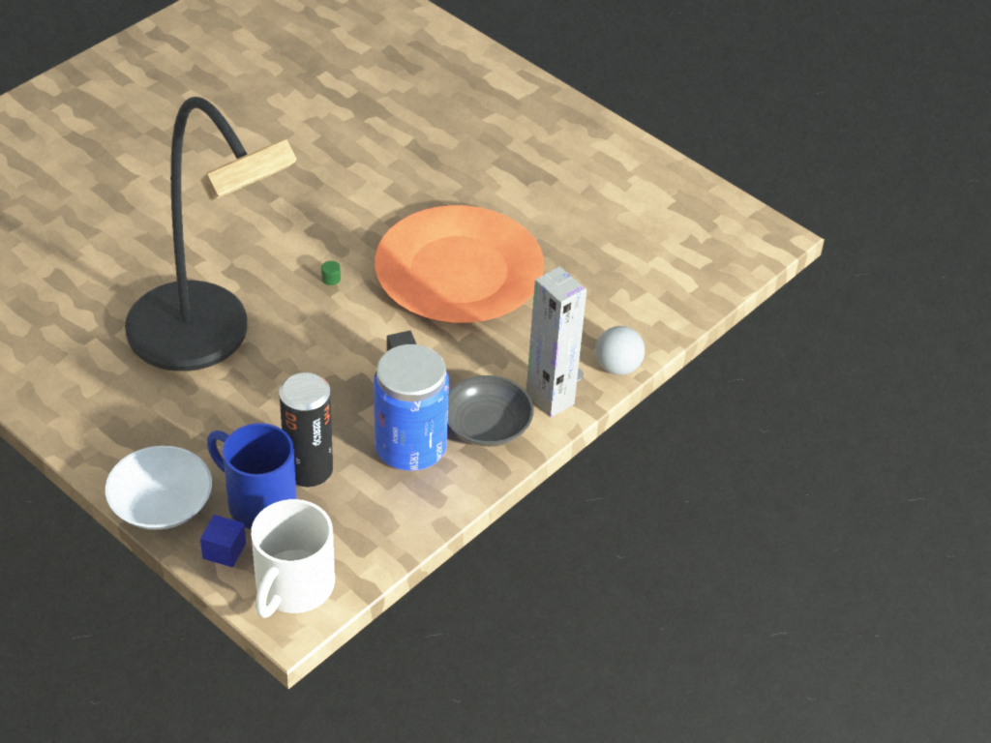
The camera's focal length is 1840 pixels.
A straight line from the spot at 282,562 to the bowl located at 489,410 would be 0.36 meters long.
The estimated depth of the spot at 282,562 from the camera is 1.82 meters.
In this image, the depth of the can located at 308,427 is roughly 1.92 meters.
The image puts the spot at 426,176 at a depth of 2.35 meters.
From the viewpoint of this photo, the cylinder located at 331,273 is 2.20 meters away.
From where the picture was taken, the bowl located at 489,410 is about 2.08 meters away.
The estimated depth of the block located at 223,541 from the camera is 1.90 meters.
